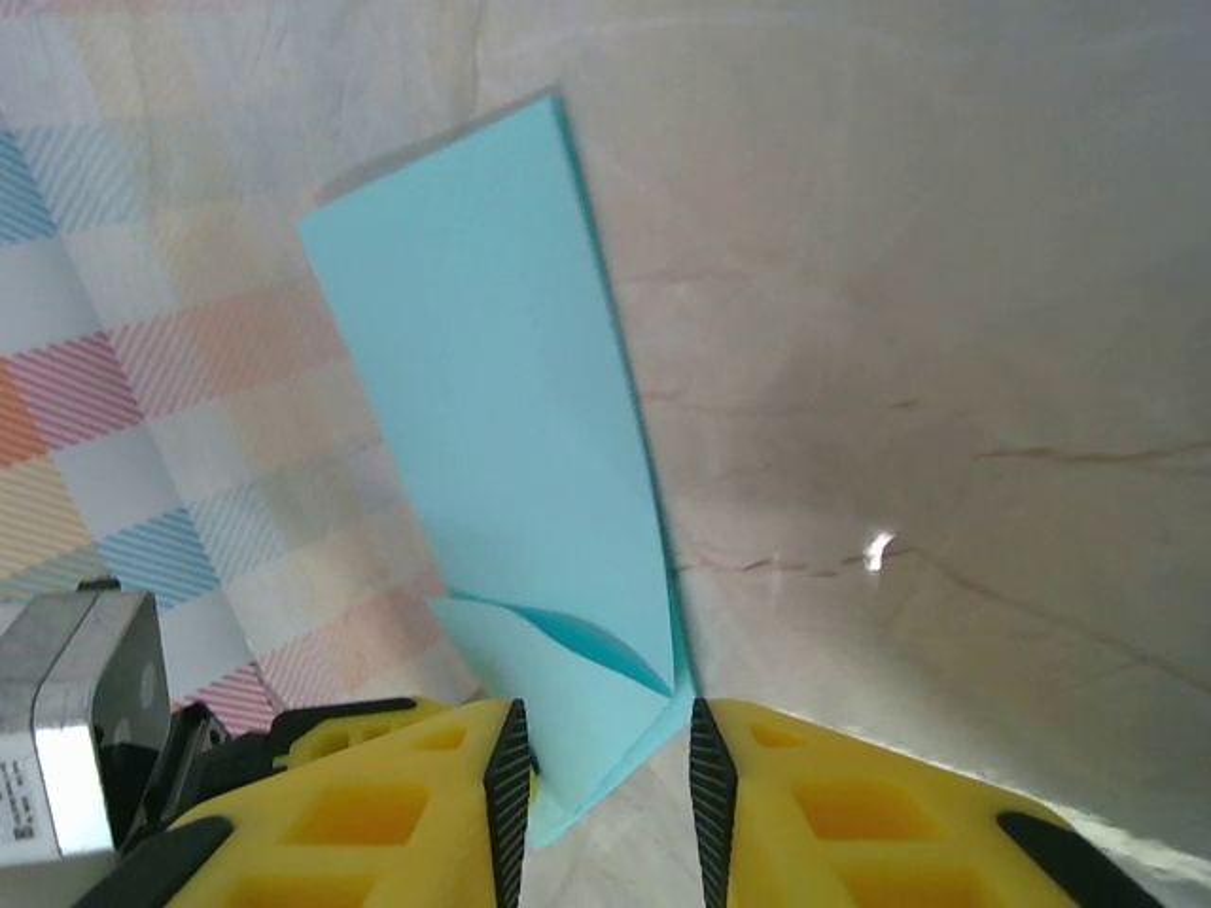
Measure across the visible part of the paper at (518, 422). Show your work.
Physical span ≈ 12.3 cm
Edge pixels: (426, 158), (638, 763)
Span in pixels = √((638 - 426)² + (763 - 158)²) = 641 px
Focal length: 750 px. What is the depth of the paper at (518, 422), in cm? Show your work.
Depth = focal length × physical span / span in pixels = 750 × 12.3 / 641 = 14.4 cm
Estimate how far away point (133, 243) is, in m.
0.371
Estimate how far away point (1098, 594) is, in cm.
6.9
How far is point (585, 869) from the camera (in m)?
0.210
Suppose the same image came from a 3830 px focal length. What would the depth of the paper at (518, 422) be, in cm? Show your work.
Depth = focal length × physical span / span in pixels = 3830 × 12.3 / 641 = 73.5 cm
